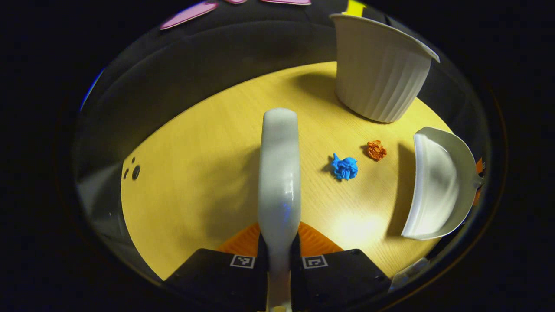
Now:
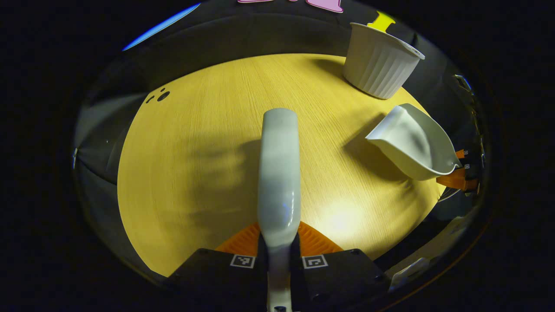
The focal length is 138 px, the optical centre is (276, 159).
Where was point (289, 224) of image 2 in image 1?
moved
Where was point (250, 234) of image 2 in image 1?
on the gripper
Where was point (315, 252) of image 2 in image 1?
on the gripper
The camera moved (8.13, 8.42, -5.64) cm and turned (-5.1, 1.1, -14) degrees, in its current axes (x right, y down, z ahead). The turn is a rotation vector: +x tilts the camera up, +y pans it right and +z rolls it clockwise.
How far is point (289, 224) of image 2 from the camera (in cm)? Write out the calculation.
In image 1: it moved, so can't triangulate
Estimated depth ≈ 9.1 cm
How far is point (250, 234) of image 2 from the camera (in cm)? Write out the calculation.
In image 1: it moves with the camera, so can't triangulate
Estimated depth ≈ 10.1 cm
